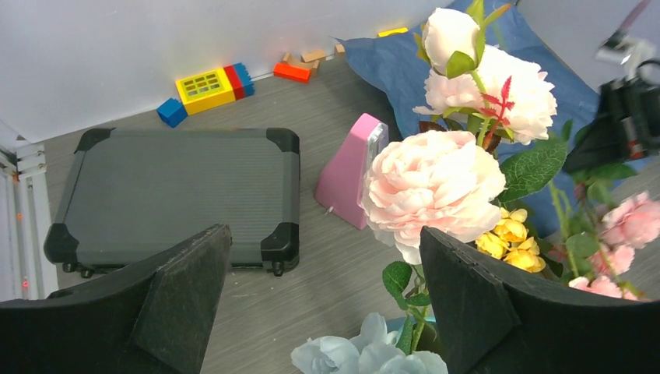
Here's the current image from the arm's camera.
From the viewpoint of this photo, point (x=265, y=170) is four hundred ninety-eight millimetres away.
In camera coordinates, the pink blooms seen at (x=433, y=184) has a depth of one hundred seventy millimetres.
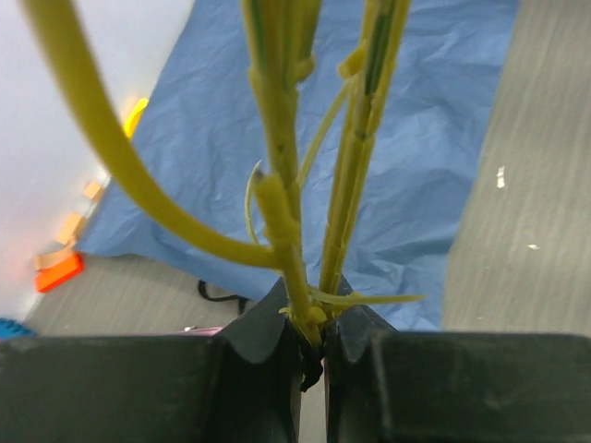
From the viewpoint of this photo, the black ribbon seen at (x=205, y=295) is five hundred twenty-nine millimetres away.
In camera coordinates, point (x=208, y=119) has a depth of six hundred thirty-five millimetres.
